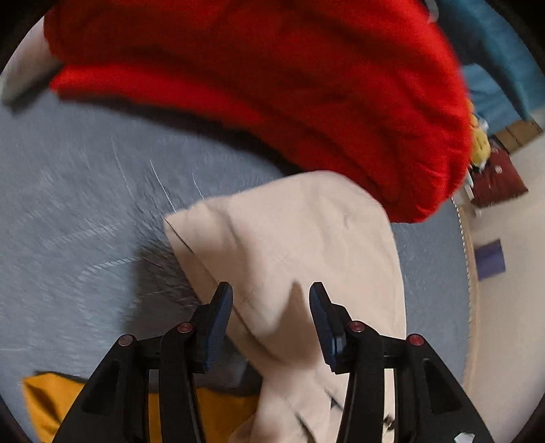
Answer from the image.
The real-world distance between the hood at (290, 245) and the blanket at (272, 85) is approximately 128 mm.
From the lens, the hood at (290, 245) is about 154 mm away.
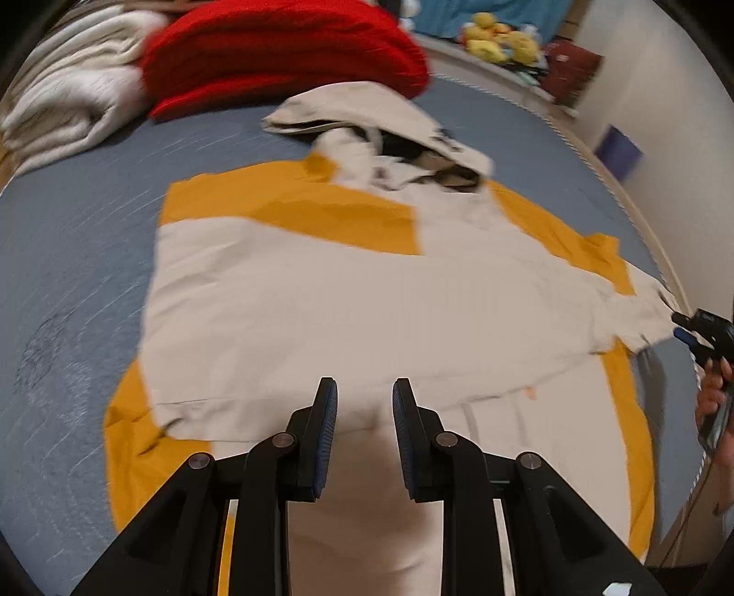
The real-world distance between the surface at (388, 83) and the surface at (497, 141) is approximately 297 mm.
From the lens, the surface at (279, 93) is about 424 mm away.
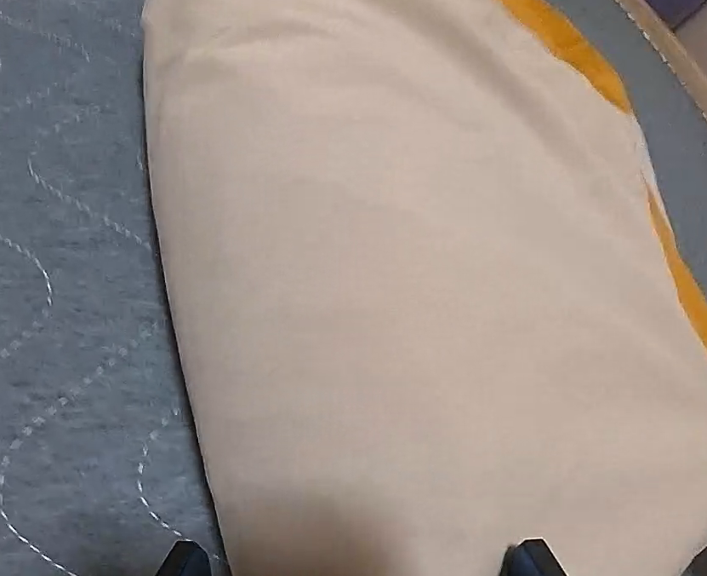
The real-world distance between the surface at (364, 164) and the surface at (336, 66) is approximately 46 mm.
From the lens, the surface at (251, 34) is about 178 mm away.
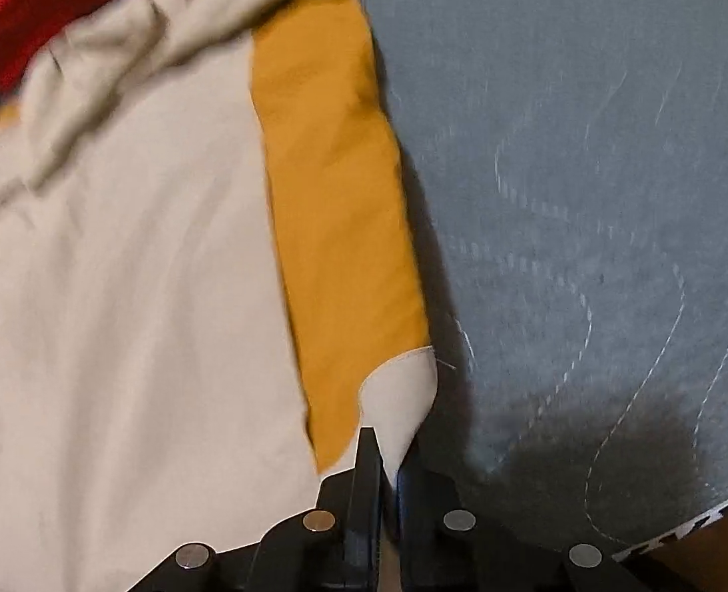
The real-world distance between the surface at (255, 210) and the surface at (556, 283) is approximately 155 mm.
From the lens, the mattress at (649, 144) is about 181 mm away.
